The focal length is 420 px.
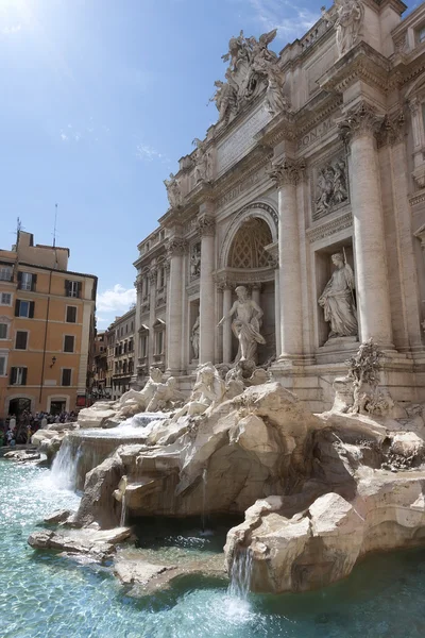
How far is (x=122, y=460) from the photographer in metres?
8.32

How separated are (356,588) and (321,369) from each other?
666 centimetres

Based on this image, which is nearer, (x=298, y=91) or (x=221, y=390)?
(x=221, y=390)

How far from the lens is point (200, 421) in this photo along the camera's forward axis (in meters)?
8.36

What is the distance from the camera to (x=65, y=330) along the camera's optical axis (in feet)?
85.1

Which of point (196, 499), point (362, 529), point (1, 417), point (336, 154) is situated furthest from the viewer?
point (1, 417)

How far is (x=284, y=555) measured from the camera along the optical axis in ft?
16.2

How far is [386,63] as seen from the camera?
11.1m

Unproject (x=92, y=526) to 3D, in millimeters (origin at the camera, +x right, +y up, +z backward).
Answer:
(-2134, -3709, -7426)

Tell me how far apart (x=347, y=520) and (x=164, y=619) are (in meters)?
2.49

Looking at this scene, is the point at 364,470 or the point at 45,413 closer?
the point at 364,470

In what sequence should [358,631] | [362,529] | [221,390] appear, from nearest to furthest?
[358,631] < [362,529] < [221,390]

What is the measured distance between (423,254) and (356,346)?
2.79 m

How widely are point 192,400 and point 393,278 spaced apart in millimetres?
6143

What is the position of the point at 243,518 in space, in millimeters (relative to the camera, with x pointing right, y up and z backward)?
(595, -3782, -7895)

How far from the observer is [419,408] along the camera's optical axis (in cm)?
883

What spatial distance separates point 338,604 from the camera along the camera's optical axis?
4848 millimetres

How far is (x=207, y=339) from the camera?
57.2ft

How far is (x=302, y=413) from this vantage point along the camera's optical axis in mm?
7410

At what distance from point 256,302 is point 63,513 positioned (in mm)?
10981

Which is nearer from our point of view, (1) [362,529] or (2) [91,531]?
(1) [362,529]

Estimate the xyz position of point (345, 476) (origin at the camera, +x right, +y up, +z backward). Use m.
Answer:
(2.10, -2.49, -6.56)

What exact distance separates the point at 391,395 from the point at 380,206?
4842 millimetres
